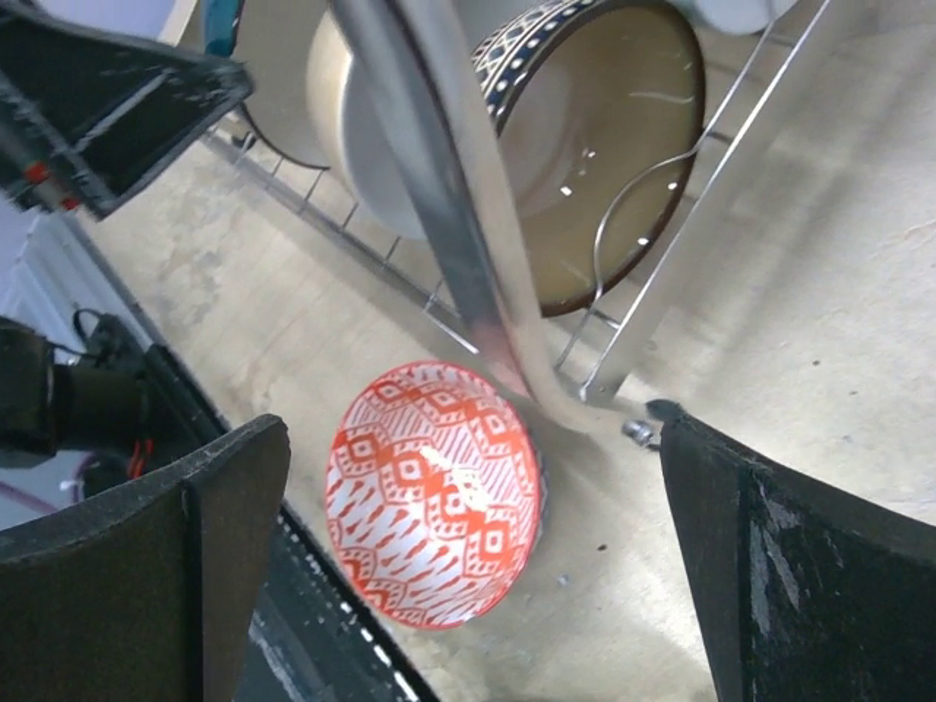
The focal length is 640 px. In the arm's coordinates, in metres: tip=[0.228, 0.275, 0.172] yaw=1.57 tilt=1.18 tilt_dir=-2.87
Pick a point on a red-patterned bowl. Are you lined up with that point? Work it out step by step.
Red-patterned bowl: pixel (435, 512)
Going straight down, the gripper lands at: (676, 456)
Error right in the picture ≈ -0.125 m
Error up in the picture ≈ -0.026 m
Picture right, in the arm's axes = (cos(yaw), sin(yaw)) = (cos(1.57), sin(1.57)) = (0.001, 1.000)
Picture up, in the arm's axes = (-sin(yaw), cos(yaw)) = (-1.000, 0.001)
Move = error right · picture right + error up · picture up = -0.125 · (0.001, 1.000) + (-0.026) · (-1.000, 0.001) = (0.026, -0.125) m
Goal = tip + move = (0.228, 0.275) + (0.026, -0.125) = (0.254, 0.150) m
Distance to move = √(0.026² + (-0.125)²) = 0.128 m
Lined up (within 0.02 m)? 0.128 ≥ 0.02, so no
